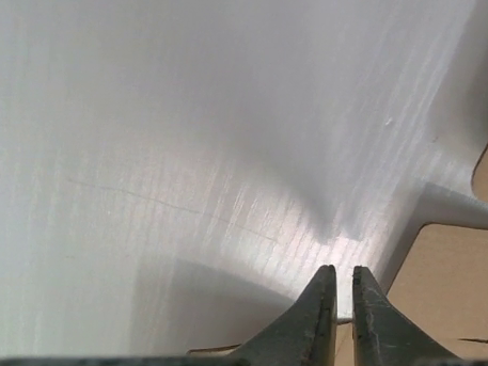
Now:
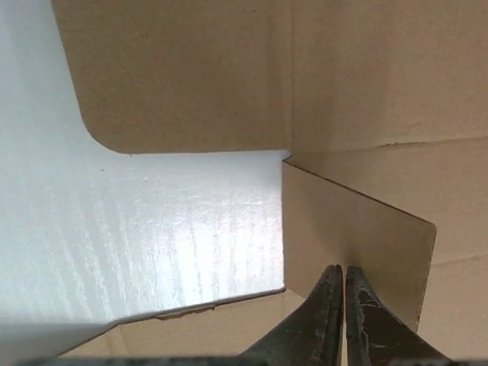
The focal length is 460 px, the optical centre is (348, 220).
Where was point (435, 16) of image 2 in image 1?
out of view
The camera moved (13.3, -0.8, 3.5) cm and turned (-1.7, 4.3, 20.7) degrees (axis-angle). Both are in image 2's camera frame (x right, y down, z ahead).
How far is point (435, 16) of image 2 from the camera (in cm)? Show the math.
Match in image 1: out of view, so can't triangulate
Depth by eye ~ 14.0 cm
